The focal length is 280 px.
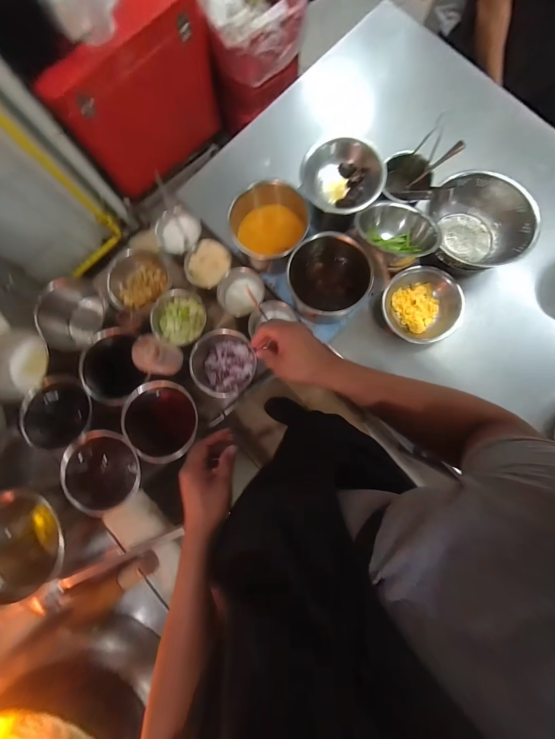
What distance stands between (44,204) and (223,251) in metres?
1.15

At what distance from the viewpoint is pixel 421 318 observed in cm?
65.4

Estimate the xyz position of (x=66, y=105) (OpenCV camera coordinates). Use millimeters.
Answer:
(-807, -1011, 1066)

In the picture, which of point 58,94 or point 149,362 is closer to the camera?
point 149,362

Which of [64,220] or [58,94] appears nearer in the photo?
[58,94]

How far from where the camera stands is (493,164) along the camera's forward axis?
0.78 meters

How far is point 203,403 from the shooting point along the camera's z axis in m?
0.74

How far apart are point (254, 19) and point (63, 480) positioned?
5.765 ft

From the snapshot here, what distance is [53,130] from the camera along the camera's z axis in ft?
3.48

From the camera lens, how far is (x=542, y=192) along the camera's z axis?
2.393 feet

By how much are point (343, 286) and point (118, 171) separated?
1.40m

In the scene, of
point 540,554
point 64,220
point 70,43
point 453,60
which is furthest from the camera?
point 64,220

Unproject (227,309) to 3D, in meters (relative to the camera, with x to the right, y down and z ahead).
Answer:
(-0.131, -0.157, 0.730)

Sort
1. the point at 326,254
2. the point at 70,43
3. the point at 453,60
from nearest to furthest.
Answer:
the point at 326,254 < the point at 453,60 < the point at 70,43

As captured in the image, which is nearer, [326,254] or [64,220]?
[326,254]

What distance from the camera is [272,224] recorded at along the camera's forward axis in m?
0.68

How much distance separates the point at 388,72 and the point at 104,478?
4.289ft

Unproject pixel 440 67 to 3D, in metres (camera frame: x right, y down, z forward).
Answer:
(0.434, -0.804, 0.742)

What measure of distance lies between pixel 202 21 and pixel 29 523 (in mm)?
1791

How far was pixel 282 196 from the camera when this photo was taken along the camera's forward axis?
23.05 inches

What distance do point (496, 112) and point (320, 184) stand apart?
56.3 centimetres

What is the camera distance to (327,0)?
176.4 cm

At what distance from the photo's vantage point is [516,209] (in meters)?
0.60
